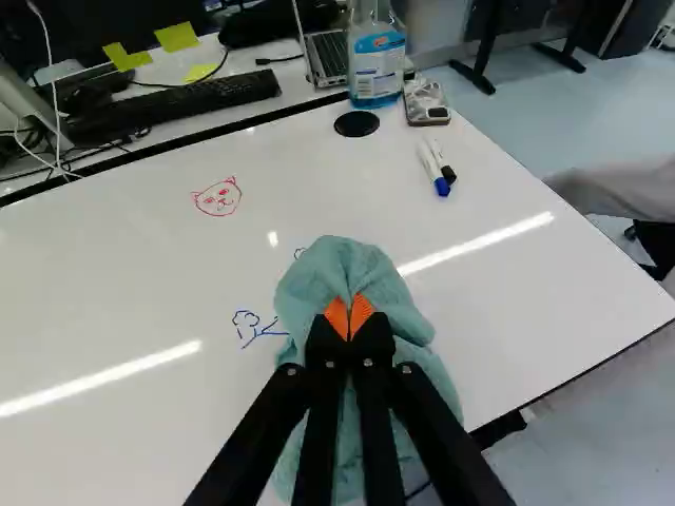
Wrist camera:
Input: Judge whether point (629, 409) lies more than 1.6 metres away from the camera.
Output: no
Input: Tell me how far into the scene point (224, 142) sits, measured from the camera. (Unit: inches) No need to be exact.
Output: That's 20 inches.
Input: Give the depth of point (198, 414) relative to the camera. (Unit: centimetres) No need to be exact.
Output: Around 25 centimetres.
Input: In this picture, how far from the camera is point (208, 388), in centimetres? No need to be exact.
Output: I'd say 26 centimetres.
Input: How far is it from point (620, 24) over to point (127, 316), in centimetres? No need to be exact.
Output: Just about 396 centimetres.
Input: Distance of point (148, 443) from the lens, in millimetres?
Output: The depth is 237 millimetres.
